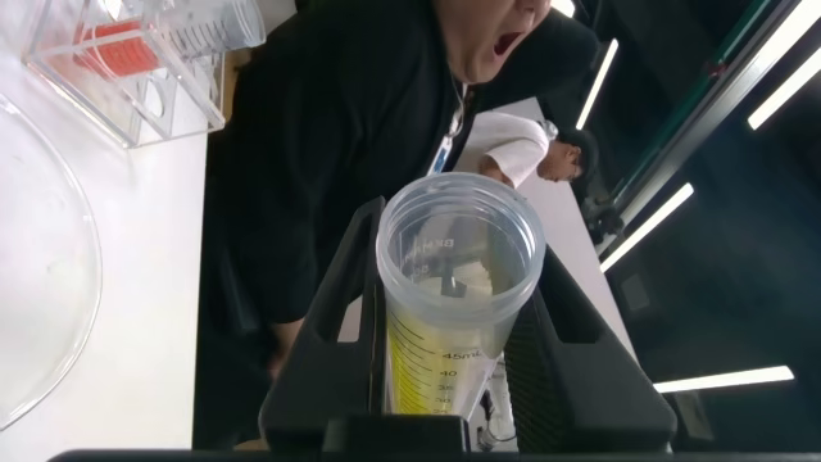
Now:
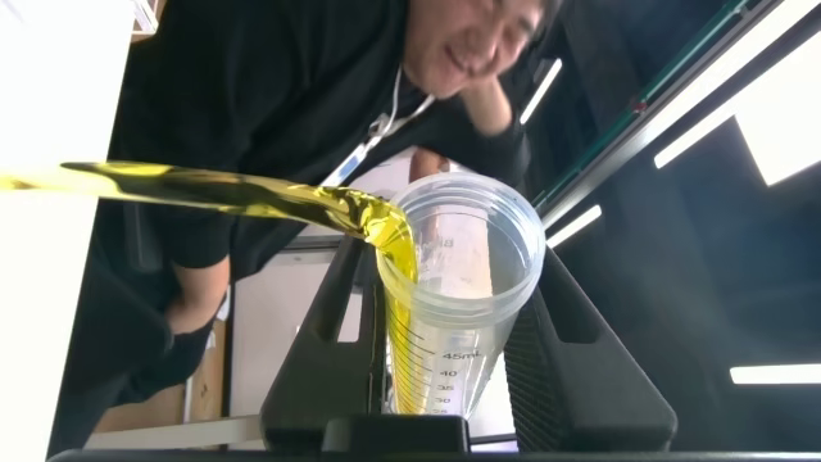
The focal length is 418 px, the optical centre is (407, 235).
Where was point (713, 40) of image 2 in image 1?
out of view
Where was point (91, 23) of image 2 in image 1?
[178, 126]
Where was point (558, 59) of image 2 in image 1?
[614, 39]
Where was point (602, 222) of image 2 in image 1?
[696, 200]
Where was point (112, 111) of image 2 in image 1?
[201, 193]
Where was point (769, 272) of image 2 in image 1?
out of view
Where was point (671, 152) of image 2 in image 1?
[767, 108]
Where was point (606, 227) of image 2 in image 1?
[701, 205]
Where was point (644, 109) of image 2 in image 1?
[723, 70]
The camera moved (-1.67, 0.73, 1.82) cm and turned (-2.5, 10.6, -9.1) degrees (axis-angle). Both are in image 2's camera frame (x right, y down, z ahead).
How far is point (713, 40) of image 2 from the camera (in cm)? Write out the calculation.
Match in image 1: out of view, so can't triangulate
Depth by eye ~ 235.8 cm
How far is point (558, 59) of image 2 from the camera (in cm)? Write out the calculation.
Match in image 1: (614, 39)
Lens distortion: small
With the camera's turn undone = (614, 39) rotated by (2.5, -10.6, 9.1) degrees = (555, 60)
Parallax in x = 555 - 558 = -3 px, too small to triangulate
Depth by eye ~ 411.4 cm
